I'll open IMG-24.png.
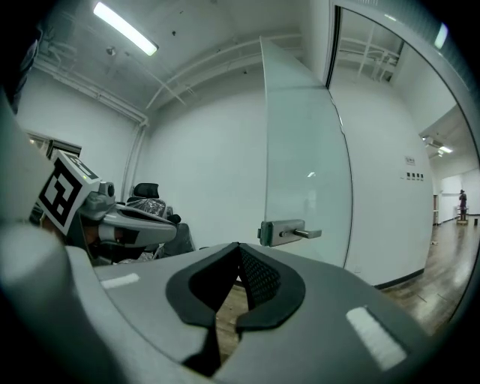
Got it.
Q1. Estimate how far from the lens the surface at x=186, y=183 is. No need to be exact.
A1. Around 1.5 m

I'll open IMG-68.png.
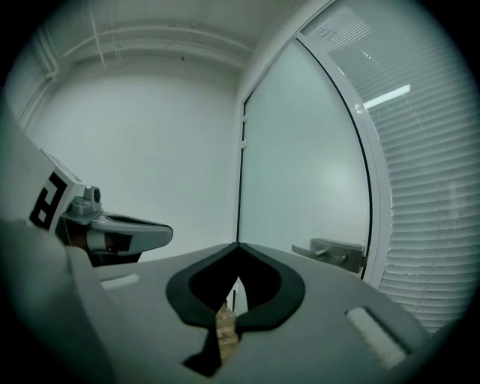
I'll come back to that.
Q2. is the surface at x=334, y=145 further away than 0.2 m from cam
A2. Yep

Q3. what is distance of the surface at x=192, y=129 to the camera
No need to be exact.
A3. Around 1.0 m

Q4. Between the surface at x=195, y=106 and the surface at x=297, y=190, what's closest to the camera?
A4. The surface at x=297, y=190

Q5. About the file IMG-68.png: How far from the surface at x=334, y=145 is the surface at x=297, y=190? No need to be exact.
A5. Around 0.2 m

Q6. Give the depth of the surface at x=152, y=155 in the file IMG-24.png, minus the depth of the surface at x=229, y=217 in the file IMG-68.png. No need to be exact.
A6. 0.9 m

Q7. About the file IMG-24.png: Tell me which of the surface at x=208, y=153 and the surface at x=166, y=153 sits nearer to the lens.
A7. The surface at x=208, y=153

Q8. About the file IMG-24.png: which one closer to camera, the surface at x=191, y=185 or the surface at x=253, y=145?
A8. The surface at x=253, y=145

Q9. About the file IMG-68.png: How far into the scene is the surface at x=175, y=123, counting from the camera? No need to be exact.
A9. Around 1.0 m

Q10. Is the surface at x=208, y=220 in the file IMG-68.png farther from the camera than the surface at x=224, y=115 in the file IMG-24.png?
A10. Nope

